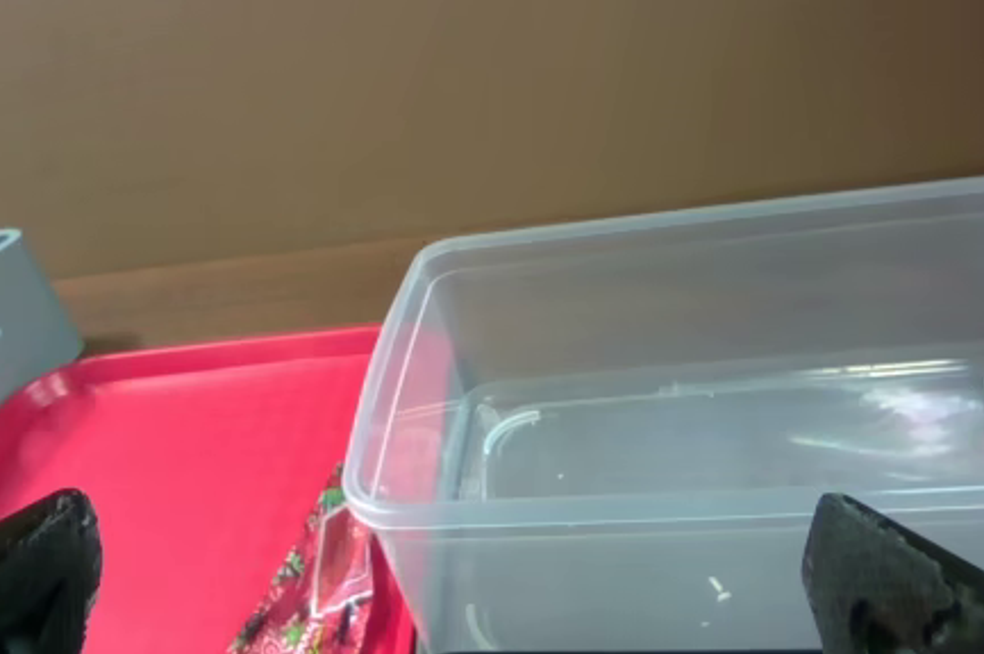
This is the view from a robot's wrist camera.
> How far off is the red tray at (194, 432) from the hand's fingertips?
Around 373 millimetres
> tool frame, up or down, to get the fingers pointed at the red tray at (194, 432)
Down
